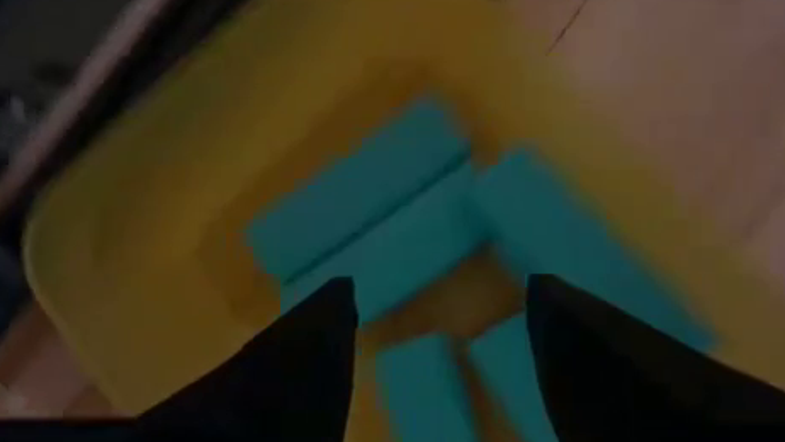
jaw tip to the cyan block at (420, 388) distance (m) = 0.066
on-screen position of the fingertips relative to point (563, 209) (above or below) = below
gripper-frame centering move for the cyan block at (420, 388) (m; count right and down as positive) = [-0.002, 0.053]
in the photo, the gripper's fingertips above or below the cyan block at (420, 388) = above
